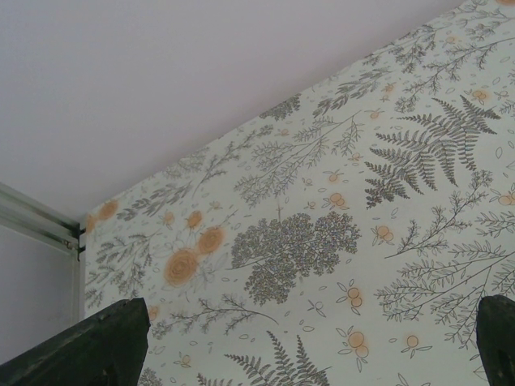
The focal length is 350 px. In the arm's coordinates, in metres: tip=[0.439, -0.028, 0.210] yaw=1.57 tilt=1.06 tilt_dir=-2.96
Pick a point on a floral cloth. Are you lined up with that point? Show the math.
Floral cloth: at (432, 186)
Where the gripper would land, going straight down: (396, 384)
Gap right in the image ≈ 0.056 m
Gap up in the image ≈ 0.159 m
Image right, in the arm's axes = (cos(yaw), sin(yaw)) = (cos(1.57), sin(1.57)) = (0.001, 1.000)
Image up, in the arm's axes = (-sin(yaw), cos(yaw)) = (-1.000, 0.001)
Move = gap right × image right + gap up × image up = 0.056 × (0.001, 1.000) + 0.159 × (-1.000, 0.001) = (-0.159, 0.056) m
Target = tip + move = (0.439, -0.028) + (-0.159, 0.056) = (0.280, 0.028) m
Distance to move = √((-0.159)² + 0.056²) = 0.169 m
Lined up (within 0.02 m)? 0.169 ≥ 0.02, so no
